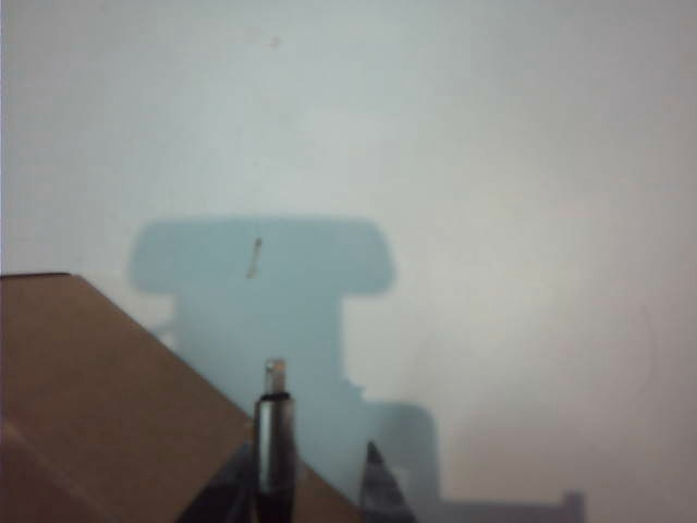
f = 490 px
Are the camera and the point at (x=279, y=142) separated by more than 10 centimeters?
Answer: yes
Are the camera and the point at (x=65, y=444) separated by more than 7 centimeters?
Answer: yes
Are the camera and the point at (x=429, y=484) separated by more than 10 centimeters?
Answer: yes
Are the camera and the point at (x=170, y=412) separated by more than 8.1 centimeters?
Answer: yes
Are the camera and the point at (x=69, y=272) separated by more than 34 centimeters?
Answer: no
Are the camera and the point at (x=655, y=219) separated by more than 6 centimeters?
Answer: yes
